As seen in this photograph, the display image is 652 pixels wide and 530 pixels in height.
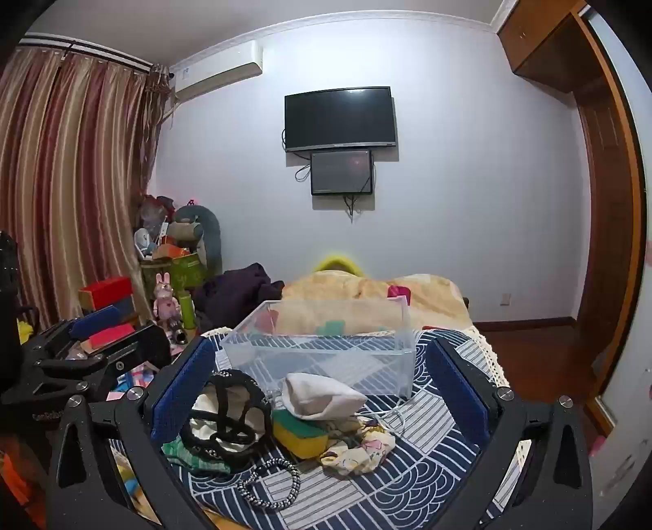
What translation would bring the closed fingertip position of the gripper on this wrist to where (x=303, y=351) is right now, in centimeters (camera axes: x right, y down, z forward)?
(-1.8, 5.8, 15.8)

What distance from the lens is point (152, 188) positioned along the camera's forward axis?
73.92 inches

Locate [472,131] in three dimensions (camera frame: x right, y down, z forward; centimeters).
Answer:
(104.7, -94.9, 127.7)

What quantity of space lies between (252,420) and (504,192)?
1.881 m

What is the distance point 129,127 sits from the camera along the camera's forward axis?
1426mm

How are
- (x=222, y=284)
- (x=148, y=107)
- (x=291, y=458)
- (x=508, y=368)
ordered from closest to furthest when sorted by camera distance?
(x=291, y=458), (x=222, y=284), (x=508, y=368), (x=148, y=107)

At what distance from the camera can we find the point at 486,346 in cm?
32.6

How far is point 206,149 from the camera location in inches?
68.06

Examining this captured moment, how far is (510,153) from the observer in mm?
1235

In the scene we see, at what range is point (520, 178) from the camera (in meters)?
1.261

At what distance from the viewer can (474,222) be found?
4.718ft

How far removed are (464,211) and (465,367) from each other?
1.697 m

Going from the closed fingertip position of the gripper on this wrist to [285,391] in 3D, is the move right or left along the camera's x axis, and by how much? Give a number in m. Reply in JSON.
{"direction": "left", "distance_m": 0.037}

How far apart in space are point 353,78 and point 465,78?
0.837 meters

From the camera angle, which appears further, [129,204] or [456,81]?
[129,204]

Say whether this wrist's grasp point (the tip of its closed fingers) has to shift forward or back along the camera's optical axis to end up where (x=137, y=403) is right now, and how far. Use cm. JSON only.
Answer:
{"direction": "back", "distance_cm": 7.1}

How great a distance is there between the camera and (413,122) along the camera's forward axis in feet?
4.490

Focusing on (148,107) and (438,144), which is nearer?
(438,144)

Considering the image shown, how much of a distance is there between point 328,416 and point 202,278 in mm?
1755

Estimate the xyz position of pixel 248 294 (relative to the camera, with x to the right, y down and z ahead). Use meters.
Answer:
(-0.243, 0.082, 0.851)

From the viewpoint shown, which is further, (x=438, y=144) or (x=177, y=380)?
(x=438, y=144)

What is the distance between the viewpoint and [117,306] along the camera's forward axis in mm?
919

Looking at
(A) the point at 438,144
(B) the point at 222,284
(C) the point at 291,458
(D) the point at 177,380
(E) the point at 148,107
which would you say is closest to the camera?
(D) the point at 177,380

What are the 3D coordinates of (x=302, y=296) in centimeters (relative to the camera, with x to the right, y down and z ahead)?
(-5.9, 9.0, 91.9)

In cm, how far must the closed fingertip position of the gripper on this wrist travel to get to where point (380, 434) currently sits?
16.0

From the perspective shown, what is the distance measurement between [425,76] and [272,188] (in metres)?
1.395

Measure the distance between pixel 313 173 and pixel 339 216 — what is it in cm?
33.4
